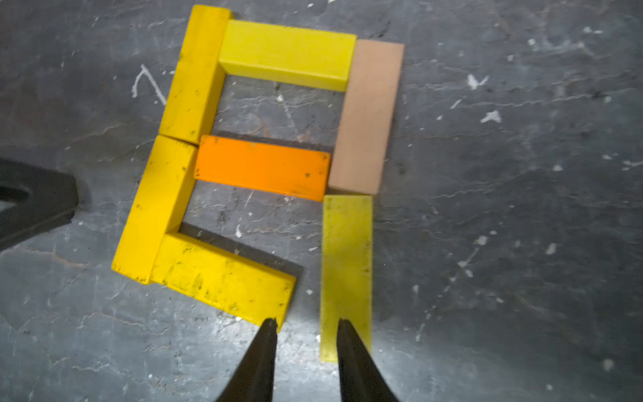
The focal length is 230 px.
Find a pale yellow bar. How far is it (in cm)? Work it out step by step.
Pixel: (346, 271)
Edges: (321, 278), (372, 279)
Size in pixels = sqrt((372 - 321)^2 + (279 - 278)^2) = 51 px
Real size: about 2.9 cm
Distance = focal length * real size / size in pixels = 230 * 2.9 / 51 = 13.1 cm
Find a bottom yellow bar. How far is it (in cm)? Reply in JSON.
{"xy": [223, 278], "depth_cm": 14.1}
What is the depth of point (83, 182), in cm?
17.4
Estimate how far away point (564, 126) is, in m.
0.137
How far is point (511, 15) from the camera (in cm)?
14.7
